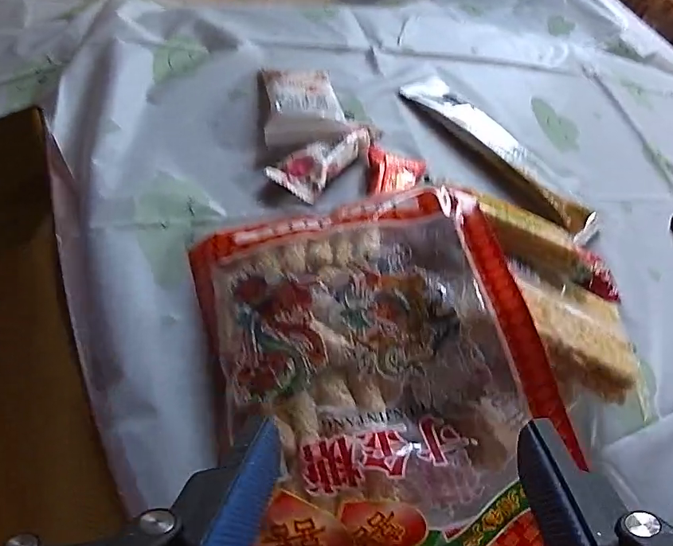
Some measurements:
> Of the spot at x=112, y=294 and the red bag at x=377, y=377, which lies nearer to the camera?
The red bag at x=377, y=377.
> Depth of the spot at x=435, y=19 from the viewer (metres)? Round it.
0.43 metres.
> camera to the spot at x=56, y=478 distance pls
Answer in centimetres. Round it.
17 centimetres.
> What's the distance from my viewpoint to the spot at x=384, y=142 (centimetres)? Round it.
31 centimetres.
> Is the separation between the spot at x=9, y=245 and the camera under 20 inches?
Yep.
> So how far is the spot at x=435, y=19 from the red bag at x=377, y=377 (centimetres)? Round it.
38 centimetres.
